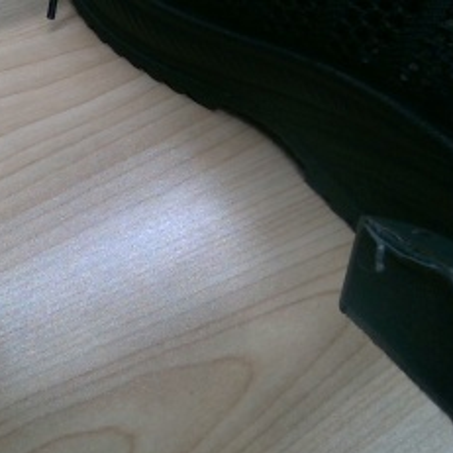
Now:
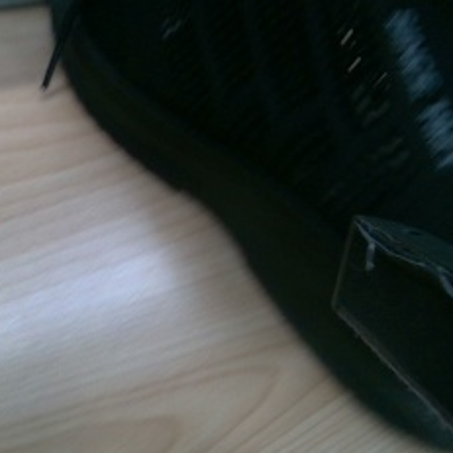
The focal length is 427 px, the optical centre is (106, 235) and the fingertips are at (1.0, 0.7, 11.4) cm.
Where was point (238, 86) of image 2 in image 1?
out of view
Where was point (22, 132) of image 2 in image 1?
[34, 69]
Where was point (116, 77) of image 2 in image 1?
out of view
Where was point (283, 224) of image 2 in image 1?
[348, 122]
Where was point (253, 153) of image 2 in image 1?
[304, 43]
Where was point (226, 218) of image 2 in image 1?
[274, 133]
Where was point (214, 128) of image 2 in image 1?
[252, 22]
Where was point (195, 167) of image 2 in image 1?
[232, 76]
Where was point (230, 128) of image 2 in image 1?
[272, 18]
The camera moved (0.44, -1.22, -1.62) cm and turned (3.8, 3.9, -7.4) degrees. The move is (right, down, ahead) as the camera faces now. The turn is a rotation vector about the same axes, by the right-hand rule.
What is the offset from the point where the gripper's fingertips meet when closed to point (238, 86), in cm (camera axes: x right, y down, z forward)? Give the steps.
In image 1: out of view, so can't triangulate
Depth ≈ 13.3 cm
Right of the camera = (x - centre x) × depth / focal length = (238 - 106) × 13.3 / 427 = 4.1 cm
Down from the camera = (y - centre y) × depth / focal length = (86 - 235) × 13.3 / 427 = -4.6 cm
Offset = (right, down, depth) - fingertips = (4.1, -4.6, 13.3) - (1.0, 0.7, 11.4) = (3.1, -5.3, 1.9) cm
Is that point where the fingertips would close? no
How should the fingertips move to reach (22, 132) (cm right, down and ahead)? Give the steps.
In image 1: (34, 69)
Lens distortion: small
Corrected for the turn = (34, 69) rotated by (-3.8, -3.9, 7.4) degrees = (26, 89)
Parallax in y = 89 - 132 = -43 px
Pixels from centre = 89 - 235 = -146 px
Depth = (focal length × move down - pixels from centre × move ahead) / parallax = (427 × (-1.22) - (-146) × (-1.62)) / (-43) = (-520.94 - 236.52) / (-43) = -757.46 / (-43) = 17.6 cm
Right of the camera = (x - centre x) × depth / focal length = (22 - 106) × 17.6 / 427 = -3.5 cm
Down from the camera = (y - centre y) × depth / focal length = (132 - 235) × 17.6 / 427 = -4.2 cm
Offset = (right, down, depth) - fingertips = (-3.5, -4.2, 17.6) - (1.0, 0.7, 11.4) = (-4.5, -4.9, 6.2) cm
Is that point where the fingertips would close? no
